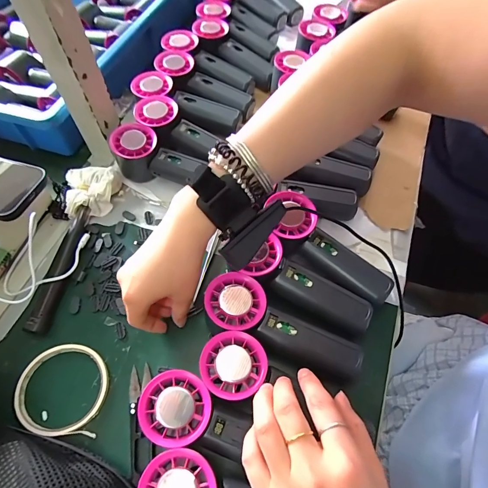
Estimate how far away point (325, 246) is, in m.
0.34
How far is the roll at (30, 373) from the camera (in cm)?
32.1
